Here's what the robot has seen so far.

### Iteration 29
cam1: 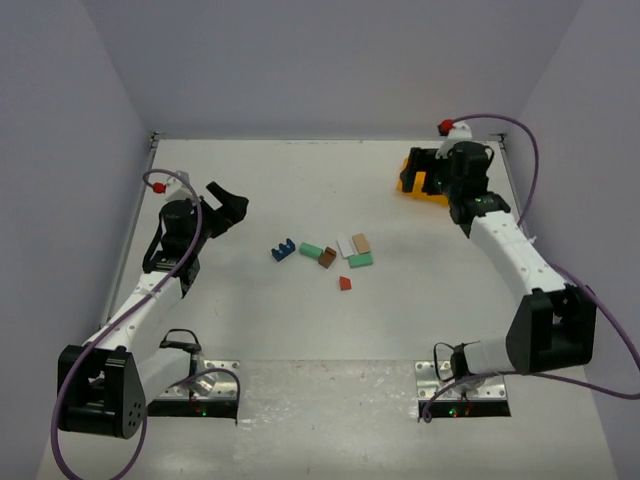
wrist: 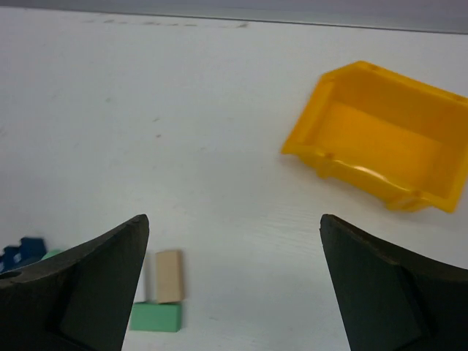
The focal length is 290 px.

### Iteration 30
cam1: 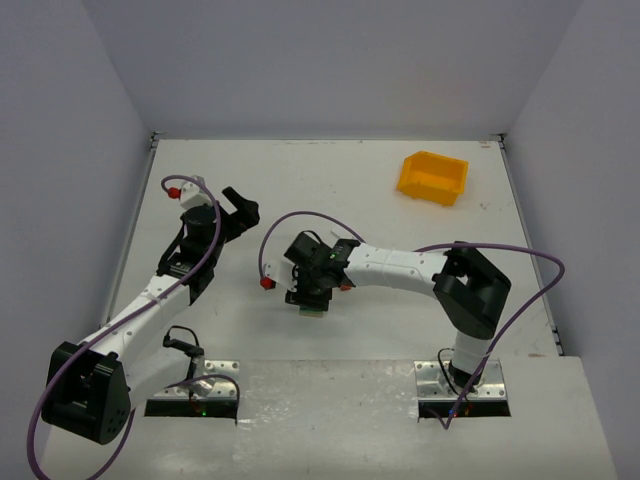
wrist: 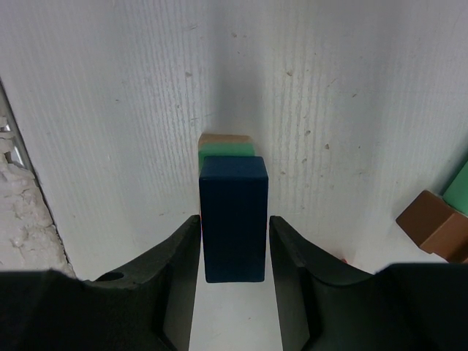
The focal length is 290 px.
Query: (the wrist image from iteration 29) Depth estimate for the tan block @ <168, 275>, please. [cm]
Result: Around 36.1 cm.
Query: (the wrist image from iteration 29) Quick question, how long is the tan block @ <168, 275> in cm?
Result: 6.3 cm, roughly.
